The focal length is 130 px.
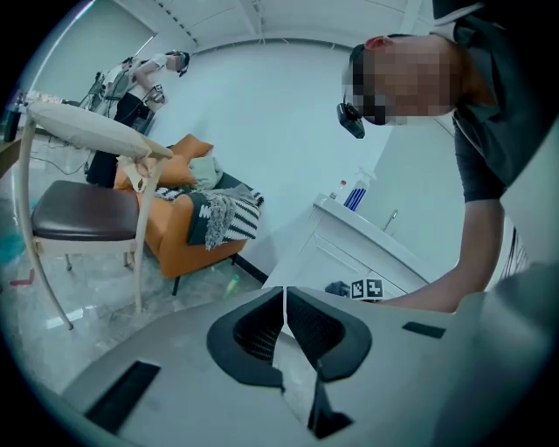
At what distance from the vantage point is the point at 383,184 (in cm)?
98.3

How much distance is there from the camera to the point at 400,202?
0.952 metres

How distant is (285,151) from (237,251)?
90.0 cm

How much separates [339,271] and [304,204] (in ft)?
1.943

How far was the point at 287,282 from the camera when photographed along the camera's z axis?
0.531 metres

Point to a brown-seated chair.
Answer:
(84, 209)

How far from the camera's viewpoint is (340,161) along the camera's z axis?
0.893 meters

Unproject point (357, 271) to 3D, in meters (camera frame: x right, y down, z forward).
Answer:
(0.300, 0.190, 0.471)

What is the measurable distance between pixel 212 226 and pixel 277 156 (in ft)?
2.560

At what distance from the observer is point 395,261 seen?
0.426 metres

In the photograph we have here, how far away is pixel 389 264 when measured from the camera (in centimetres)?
43.5

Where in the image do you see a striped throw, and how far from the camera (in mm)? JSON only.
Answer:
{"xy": [228, 215], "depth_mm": 582}

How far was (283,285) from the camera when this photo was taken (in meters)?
0.536

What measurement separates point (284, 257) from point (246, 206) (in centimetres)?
40.5

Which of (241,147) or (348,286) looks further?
(241,147)

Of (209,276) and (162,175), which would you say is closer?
(162,175)

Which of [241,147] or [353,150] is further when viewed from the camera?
[241,147]

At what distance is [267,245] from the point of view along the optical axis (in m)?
1.059

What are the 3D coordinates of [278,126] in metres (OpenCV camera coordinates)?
(-0.039, -0.843, 0.987)
